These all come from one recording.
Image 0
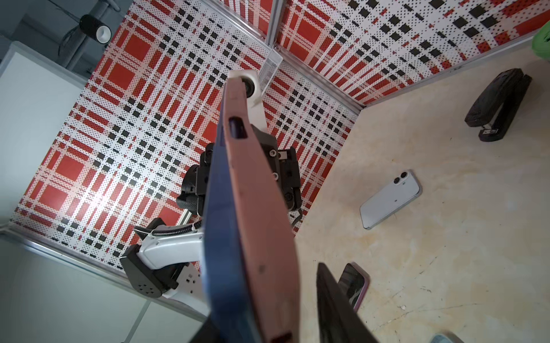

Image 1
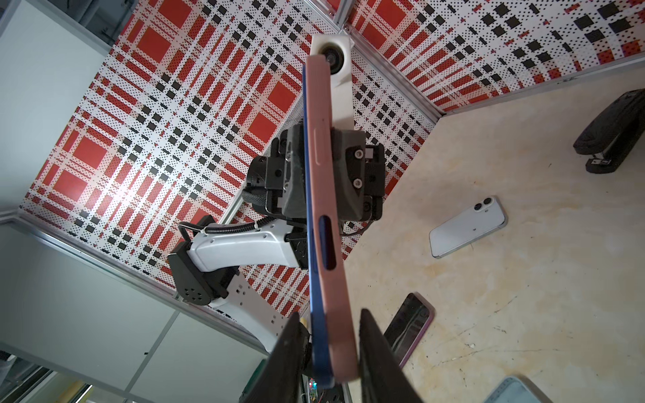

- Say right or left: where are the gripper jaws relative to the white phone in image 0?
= left
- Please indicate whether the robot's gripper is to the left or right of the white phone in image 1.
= left
